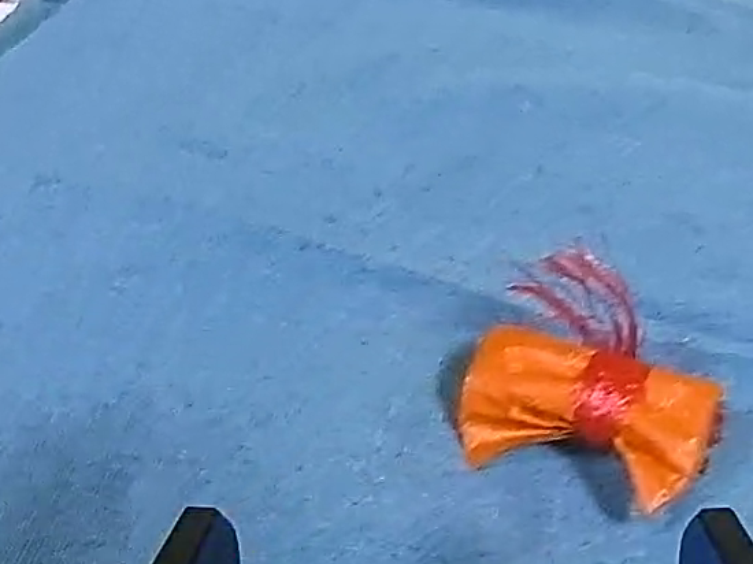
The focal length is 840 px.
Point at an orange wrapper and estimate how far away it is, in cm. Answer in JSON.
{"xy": [534, 383], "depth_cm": 22.0}
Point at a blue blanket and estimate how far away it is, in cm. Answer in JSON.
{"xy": [192, 236], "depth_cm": 27.8}
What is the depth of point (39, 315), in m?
0.24
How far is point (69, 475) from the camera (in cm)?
20.0
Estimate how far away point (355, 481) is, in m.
0.21
